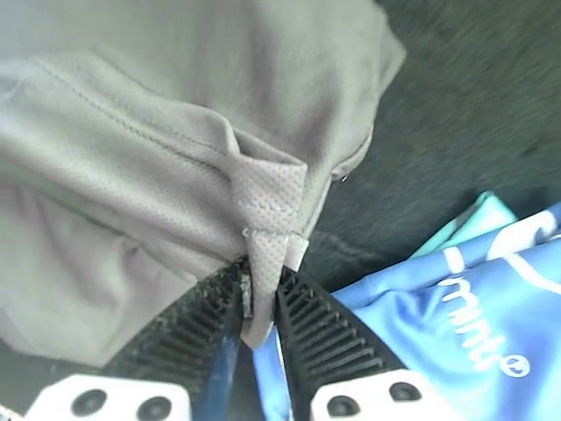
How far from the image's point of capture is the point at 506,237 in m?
0.209

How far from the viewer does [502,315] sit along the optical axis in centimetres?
21.1

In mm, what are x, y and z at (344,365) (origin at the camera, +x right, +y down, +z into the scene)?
(15, 35, 87)

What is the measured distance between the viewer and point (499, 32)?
0.635 feet

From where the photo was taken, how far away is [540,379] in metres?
0.215

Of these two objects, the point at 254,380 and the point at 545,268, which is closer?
the point at 545,268

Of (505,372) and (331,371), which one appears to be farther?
(505,372)

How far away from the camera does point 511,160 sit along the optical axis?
217 mm

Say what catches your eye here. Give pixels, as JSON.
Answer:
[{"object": "grey shirt", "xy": [176, 158]}]

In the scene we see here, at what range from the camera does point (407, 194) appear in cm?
22.0

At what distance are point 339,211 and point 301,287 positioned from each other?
0.110m

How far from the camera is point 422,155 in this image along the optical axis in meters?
0.213

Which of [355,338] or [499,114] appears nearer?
[355,338]

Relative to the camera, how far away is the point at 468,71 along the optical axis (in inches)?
7.85

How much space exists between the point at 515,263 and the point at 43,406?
0.687 ft

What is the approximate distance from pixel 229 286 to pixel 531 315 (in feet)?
0.581

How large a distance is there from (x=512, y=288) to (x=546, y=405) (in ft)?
0.241

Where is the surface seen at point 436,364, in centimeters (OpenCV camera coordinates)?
(8.5, 8.4, 21.3)
